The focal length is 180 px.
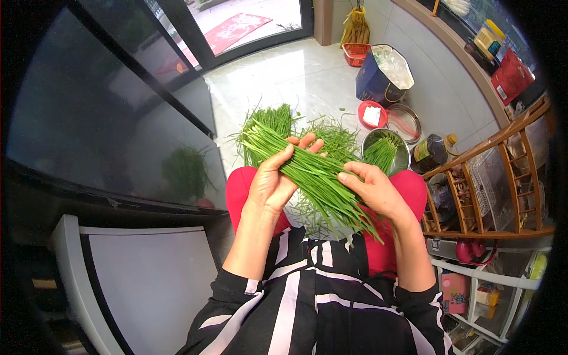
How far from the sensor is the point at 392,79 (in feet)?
2.23

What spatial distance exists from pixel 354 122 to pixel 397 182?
25.48 inches

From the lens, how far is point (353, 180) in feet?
0.91

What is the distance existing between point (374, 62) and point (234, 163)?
0.92 metres

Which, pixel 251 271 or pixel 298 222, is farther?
pixel 298 222

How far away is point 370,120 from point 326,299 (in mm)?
935

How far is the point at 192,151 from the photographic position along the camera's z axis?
98.5cm

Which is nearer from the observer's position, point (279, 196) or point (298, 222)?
point (279, 196)

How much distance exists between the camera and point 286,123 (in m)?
0.94

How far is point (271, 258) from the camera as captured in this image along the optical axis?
41.6cm

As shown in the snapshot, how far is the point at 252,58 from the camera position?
3.893 ft

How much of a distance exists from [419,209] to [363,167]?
23.9cm

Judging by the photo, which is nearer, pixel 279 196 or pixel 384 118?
pixel 279 196

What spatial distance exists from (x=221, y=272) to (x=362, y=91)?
42.20 inches

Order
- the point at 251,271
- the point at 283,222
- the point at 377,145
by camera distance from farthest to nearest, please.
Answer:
the point at 377,145 > the point at 283,222 > the point at 251,271

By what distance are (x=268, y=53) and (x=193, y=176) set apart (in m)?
1.07

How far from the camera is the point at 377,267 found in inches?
14.86

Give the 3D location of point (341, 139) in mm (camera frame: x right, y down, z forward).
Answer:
(309, -202, 918)

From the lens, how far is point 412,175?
1.275 feet

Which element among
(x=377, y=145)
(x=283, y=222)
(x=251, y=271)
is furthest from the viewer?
(x=377, y=145)

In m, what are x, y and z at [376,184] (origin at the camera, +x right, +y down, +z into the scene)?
(0.143, 0.011, 0.252)

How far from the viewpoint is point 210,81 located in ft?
3.77

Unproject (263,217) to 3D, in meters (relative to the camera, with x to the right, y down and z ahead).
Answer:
(-0.032, 0.065, 0.292)
